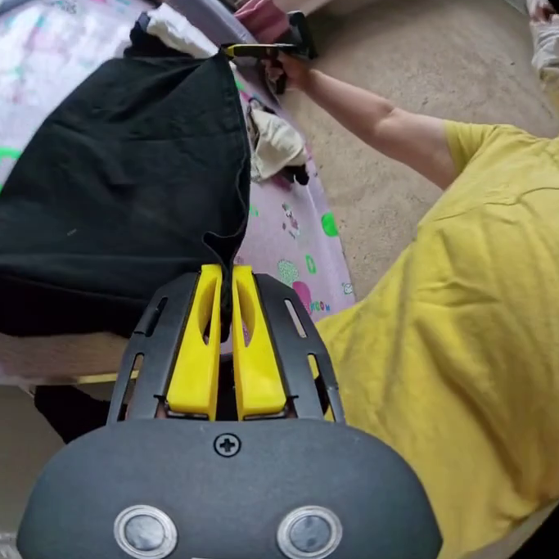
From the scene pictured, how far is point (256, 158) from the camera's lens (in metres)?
0.704

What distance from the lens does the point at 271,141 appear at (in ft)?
2.355

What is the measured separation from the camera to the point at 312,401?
0.217 feet

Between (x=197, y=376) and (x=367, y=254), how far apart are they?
1.003 m

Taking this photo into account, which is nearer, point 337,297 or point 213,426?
point 213,426

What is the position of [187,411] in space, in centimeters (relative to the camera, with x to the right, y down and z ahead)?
(-2.6, 4.0, 5.8)

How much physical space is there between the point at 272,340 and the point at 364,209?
3.396 feet

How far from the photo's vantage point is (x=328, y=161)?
107.6 centimetres

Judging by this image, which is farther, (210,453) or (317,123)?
(317,123)

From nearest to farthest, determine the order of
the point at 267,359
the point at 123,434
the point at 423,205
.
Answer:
1. the point at 123,434
2. the point at 267,359
3. the point at 423,205

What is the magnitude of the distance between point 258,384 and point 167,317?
1.69 inches

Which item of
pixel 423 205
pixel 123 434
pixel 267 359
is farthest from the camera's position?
pixel 423 205

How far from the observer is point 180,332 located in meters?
0.078

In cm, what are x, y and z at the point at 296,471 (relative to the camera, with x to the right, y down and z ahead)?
(0.6, 4.4, 4.3)

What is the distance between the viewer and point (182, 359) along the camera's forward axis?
0.070 meters

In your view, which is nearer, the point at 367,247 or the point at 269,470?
the point at 269,470

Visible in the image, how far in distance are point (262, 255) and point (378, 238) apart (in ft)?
1.963

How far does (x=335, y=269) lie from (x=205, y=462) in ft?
3.356

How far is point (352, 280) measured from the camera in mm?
998

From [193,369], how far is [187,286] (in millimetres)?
43

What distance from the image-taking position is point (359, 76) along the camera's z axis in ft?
3.166

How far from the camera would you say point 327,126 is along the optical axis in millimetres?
1076

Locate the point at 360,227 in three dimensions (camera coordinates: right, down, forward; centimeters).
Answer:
(36.4, -22.2, 99.2)
